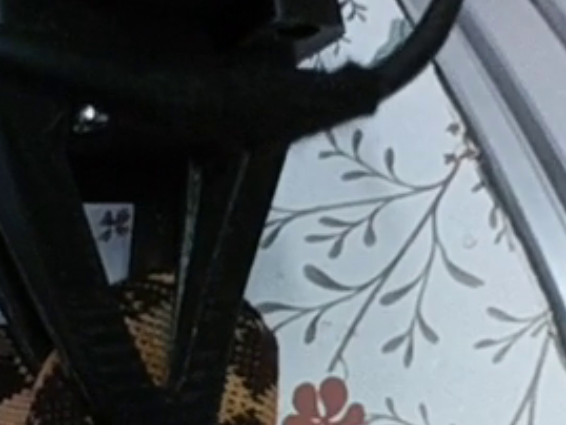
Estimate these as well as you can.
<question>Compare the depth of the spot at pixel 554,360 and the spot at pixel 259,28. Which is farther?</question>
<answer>The spot at pixel 554,360.</answer>
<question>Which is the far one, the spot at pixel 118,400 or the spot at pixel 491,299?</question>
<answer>The spot at pixel 491,299.</answer>
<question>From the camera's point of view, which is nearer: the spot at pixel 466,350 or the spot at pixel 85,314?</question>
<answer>The spot at pixel 85,314.</answer>
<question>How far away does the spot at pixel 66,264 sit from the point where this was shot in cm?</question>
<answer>About 10.9 cm.</answer>
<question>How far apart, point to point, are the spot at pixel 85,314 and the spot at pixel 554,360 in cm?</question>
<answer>About 10.3 cm.</answer>
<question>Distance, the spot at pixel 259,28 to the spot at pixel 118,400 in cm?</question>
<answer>About 6.9 cm.</answer>
